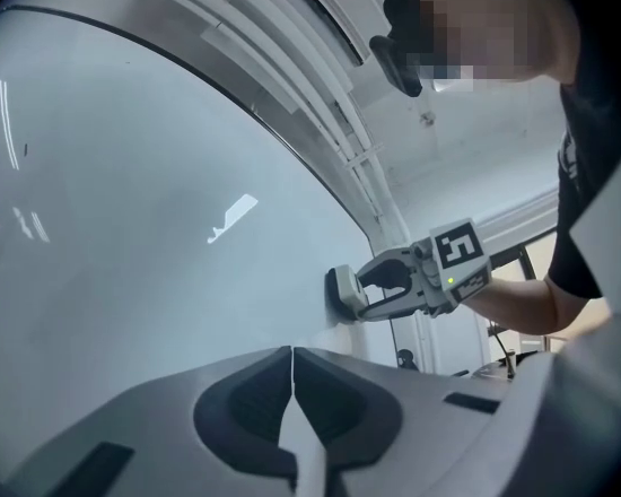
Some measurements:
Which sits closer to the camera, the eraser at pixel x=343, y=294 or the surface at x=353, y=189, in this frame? The eraser at pixel x=343, y=294
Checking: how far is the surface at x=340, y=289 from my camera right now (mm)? 222 mm
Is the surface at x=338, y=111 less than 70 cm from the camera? No
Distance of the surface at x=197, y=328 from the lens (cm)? 8.5 cm
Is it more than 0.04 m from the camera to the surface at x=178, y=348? Yes
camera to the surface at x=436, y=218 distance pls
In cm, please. 198.6 cm
